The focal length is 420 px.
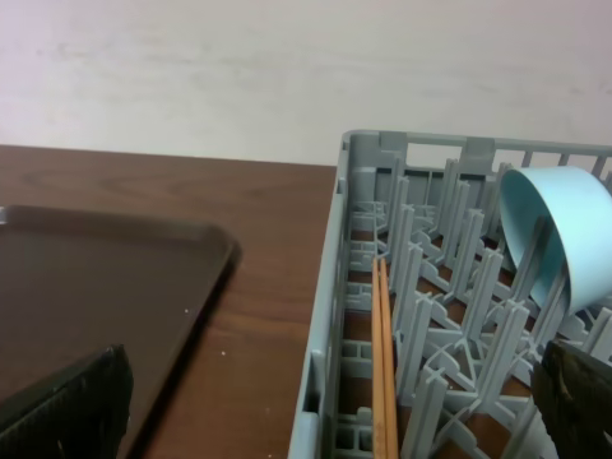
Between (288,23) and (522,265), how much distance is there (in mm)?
401

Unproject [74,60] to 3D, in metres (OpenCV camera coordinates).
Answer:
(-0.318, -0.233, 0.580)

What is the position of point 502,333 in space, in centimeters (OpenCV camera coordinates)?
(11.3, 5.9, 23.1)

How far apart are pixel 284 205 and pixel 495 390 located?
32.2 cm

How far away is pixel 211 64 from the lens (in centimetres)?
56.0

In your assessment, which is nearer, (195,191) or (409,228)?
(409,228)

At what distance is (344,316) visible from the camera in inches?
13.17

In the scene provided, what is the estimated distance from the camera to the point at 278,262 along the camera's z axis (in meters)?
0.410

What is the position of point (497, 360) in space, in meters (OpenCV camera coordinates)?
(0.114, 0.078, 0.240)

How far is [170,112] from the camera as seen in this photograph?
0.601m

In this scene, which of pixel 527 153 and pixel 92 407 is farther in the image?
pixel 527 153

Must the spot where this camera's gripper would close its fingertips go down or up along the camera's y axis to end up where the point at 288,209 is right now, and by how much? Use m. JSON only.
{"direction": "up", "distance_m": 0.058}

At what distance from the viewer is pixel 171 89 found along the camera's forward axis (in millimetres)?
584

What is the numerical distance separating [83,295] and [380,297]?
0.254m

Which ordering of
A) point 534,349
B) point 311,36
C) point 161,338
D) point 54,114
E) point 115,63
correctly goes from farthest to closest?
point 54,114, point 115,63, point 311,36, point 161,338, point 534,349

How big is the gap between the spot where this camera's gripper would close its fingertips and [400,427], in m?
0.187

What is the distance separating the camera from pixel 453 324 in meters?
0.315

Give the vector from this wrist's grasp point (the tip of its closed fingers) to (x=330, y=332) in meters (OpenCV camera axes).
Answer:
(0.009, 0.018, 0.118)

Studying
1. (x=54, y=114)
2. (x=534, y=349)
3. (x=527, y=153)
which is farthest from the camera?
(x=54, y=114)

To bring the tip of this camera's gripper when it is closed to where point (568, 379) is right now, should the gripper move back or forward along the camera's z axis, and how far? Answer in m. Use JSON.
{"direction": "back", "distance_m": 0.018}

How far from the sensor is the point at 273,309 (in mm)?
353

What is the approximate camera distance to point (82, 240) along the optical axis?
436 mm

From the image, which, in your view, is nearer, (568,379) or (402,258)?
(568,379)

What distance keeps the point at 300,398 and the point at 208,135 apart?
50.9 centimetres

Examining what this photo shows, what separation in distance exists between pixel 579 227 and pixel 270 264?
0.858 ft

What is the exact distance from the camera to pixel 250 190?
1.770 feet

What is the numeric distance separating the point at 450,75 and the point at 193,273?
40.5cm
